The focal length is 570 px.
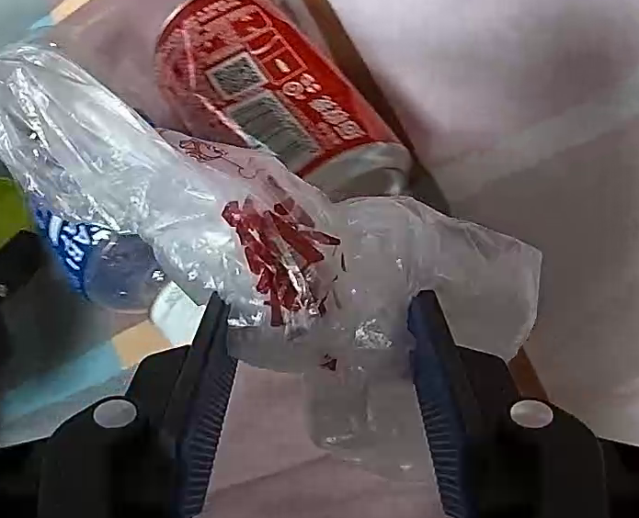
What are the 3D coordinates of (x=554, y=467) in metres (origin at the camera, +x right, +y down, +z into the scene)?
(0.031, 0.029, 0.067)

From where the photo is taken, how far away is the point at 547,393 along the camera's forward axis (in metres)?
0.17

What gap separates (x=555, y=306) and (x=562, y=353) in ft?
0.05

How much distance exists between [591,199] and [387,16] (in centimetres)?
10.8

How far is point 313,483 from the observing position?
0.618ft

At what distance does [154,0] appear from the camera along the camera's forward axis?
259mm

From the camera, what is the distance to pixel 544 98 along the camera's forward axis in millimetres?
183

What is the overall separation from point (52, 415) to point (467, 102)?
220mm

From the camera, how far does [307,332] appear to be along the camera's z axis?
0.385ft

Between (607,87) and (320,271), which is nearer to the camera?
(320,271)

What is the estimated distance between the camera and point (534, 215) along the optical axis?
17.8 cm

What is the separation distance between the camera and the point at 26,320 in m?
0.25

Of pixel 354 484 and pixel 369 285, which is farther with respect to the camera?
pixel 354 484

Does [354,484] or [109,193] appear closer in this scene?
[109,193]

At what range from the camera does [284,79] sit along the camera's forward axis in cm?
16.8

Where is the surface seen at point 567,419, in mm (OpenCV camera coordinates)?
(36, 25, 75)

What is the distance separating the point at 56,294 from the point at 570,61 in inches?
9.33
